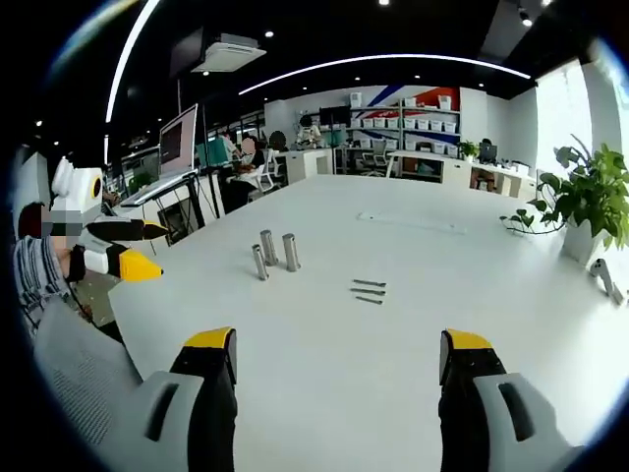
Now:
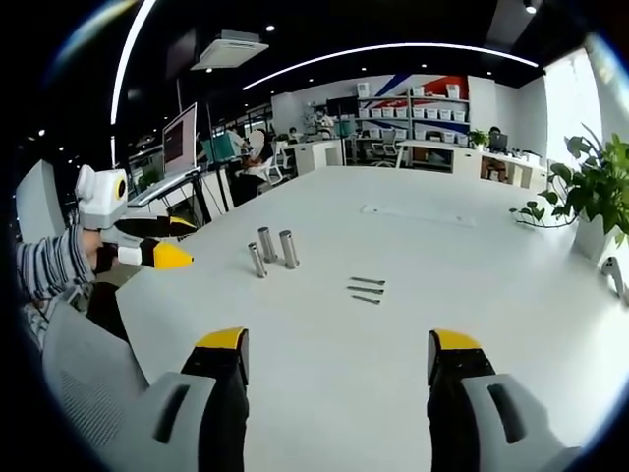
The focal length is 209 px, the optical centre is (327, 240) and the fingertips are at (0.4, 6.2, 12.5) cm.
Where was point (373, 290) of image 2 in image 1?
[375, 291]
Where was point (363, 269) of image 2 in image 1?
[363, 272]
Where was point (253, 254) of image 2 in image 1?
[256, 256]
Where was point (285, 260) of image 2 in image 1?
[286, 263]
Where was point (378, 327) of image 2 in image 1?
[381, 328]
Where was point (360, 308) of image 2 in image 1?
[362, 308]
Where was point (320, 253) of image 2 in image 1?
[320, 257]
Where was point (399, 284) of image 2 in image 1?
[399, 286]
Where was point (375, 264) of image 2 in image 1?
[375, 267]
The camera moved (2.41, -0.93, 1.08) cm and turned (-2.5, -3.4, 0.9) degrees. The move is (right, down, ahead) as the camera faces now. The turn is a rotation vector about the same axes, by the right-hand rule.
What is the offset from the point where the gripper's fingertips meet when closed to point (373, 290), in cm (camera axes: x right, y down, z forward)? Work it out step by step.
Same point in image 1: (375, 291)
Lens distortion: small
With the camera's turn undone = (375, 291) rotated by (2.5, 3.4, -0.9) degrees = (388, 281)
Parallax in x = 388 − 373 = 15 px
Pixels from centre = 388 − 327 = 61 px
Depth = (focal length × move right − pixels from centre × move ahead) / parallax = (209 × 2.41 − 61 × 1.08) / 15 = (503.69 − 65.88) / 15 = 437.81 / 15 = 29.2 cm
Right of the camera ≈ 6.8 cm
Down from the camera ≈ 7.3 cm
Offset = (right, down, depth) − fingertips = (6.8, 7.3, 29.2) − (0.4, 6.2, 12.5) = (6.4, 1.1, 16.7) cm
Between the fingers? no
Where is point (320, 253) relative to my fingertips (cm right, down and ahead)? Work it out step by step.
Same point in image 1: (320, 257)
Lens distortion: too large to triangulate
Depth by eye ≈ 38.8 cm
Right of the camera ≈ -1.2 cm
Down from the camera ≈ 2.3 cm
Offset = (right, down, depth) − fingertips = (-1.2, 2.3, 38.8) − (0.4, 6.2, 12.5) = (-1.6, -3.9, 26.3) cm
Between the fingers? no
